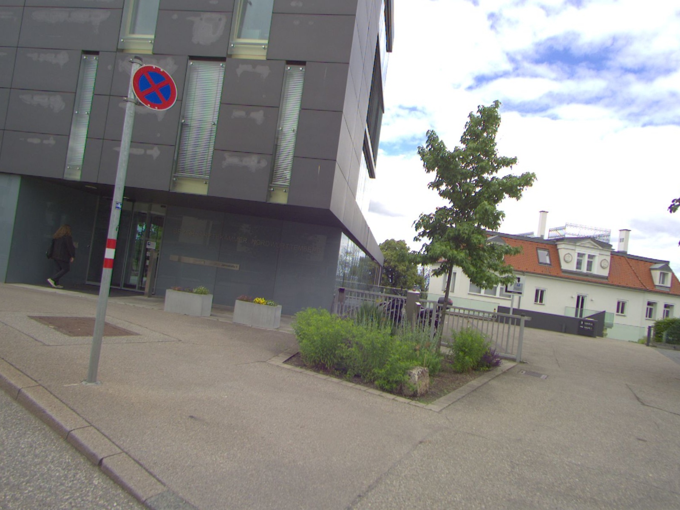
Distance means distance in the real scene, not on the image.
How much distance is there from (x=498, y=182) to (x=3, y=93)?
501 inches

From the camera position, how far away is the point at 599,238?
35.8 m

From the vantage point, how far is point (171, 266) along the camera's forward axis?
1346 cm

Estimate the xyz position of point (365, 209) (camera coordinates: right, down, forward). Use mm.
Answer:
(1100, -1856, 18010)

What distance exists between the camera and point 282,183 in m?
9.82

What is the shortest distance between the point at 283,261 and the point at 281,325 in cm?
297

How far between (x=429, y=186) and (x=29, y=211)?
10.6 meters

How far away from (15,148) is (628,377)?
54.5ft

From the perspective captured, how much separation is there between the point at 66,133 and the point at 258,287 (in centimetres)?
617

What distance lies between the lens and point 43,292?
10795mm

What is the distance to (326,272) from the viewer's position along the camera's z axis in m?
12.8

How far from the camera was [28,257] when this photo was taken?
39.2ft

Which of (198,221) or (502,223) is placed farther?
(198,221)

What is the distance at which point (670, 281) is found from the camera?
36.6 metres

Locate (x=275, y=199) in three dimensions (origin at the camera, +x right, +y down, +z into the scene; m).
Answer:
(-1.49, -1.23, 9.87)

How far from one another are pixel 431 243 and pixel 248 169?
4494 millimetres

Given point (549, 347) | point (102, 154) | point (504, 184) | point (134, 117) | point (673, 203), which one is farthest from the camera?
point (549, 347)

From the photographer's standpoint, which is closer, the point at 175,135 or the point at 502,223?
the point at 502,223

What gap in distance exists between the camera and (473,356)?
7.47 meters

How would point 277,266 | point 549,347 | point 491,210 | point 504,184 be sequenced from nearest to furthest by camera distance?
1. point 491,210
2. point 504,184
3. point 277,266
4. point 549,347

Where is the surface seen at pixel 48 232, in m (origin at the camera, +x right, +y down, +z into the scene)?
(-8.22, -0.60, 12.43)

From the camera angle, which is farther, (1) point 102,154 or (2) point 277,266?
(2) point 277,266

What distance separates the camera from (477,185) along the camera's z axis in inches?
352
